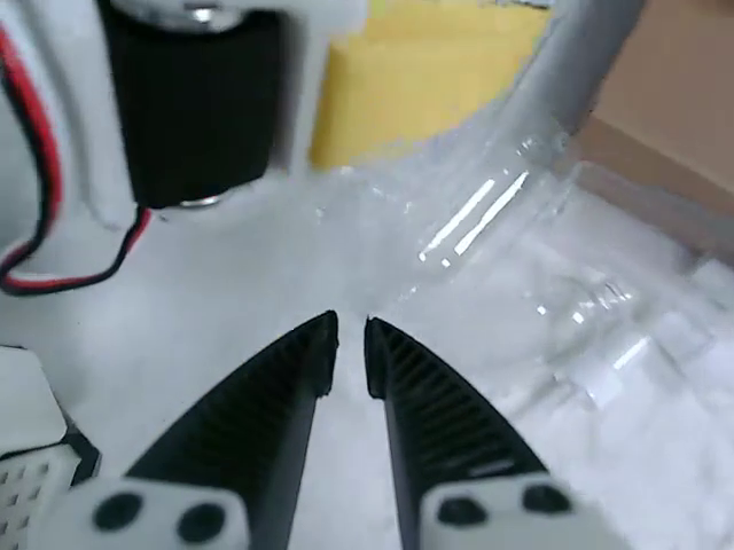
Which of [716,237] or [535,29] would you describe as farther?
[716,237]

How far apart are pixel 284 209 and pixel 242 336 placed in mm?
70

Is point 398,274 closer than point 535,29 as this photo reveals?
No

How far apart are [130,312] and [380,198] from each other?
5.49 inches

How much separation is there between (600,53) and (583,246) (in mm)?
122

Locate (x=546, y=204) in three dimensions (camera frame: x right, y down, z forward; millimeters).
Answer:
(89, -38, 274)

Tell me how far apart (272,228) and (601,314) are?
172 mm

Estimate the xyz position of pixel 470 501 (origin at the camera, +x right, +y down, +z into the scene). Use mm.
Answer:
(14, 34, 78)

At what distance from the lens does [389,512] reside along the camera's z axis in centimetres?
23.3

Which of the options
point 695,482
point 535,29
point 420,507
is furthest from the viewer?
point 695,482

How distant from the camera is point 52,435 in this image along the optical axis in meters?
0.240

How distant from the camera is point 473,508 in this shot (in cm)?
7.7

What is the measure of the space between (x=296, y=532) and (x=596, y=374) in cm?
15.5

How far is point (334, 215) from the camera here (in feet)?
0.894

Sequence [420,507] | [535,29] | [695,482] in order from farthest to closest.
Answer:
[695,482]
[535,29]
[420,507]

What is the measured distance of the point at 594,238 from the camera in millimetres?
268

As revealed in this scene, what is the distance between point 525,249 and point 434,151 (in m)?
0.073

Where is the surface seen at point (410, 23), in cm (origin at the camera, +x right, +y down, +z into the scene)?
(0.6, -5.1, 10.5)

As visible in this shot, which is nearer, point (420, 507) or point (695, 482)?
point (420, 507)

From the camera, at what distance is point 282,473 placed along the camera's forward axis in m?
0.092

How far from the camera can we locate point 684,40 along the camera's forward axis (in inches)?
11.48

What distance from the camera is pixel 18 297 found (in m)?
0.261

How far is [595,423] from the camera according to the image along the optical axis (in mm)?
242
